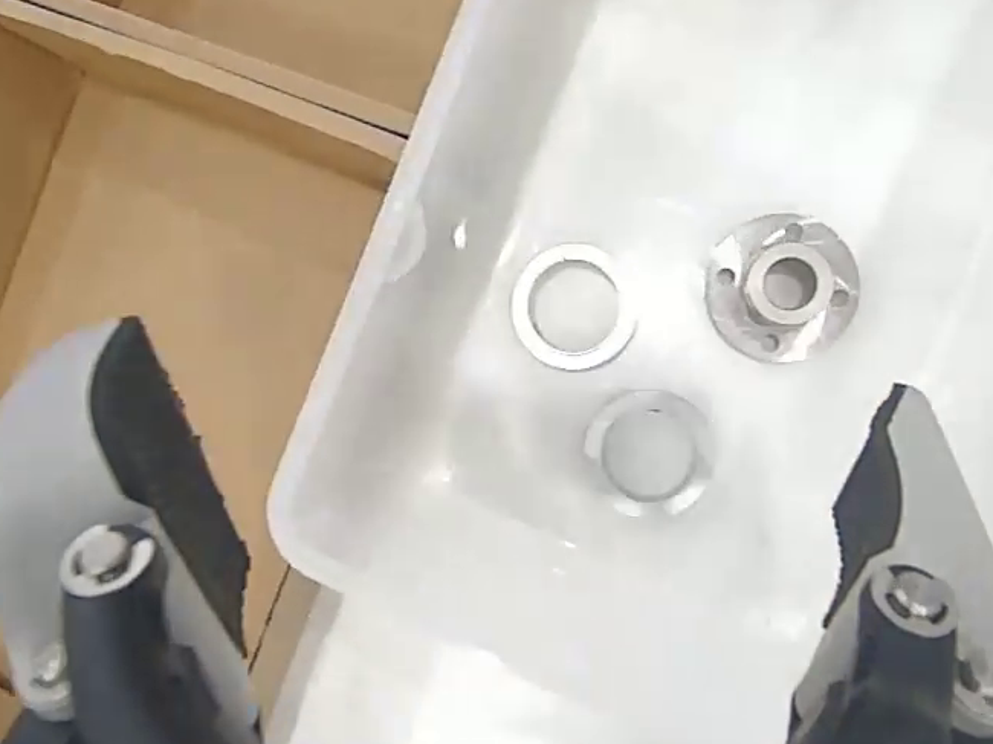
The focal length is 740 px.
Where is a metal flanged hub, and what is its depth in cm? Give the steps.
Position in the image: (781, 283)
Opposite edges: (706, 288), (857, 288)
Size in the image = 857 - 706 = 151 px
Real size ≈ 5.5 cm
Distance from the camera = focal length × real size / size in the image = 740 × 5.5 / 151 = 27.0 cm
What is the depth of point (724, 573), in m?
0.283
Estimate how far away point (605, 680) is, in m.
0.213
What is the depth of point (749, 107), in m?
0.284
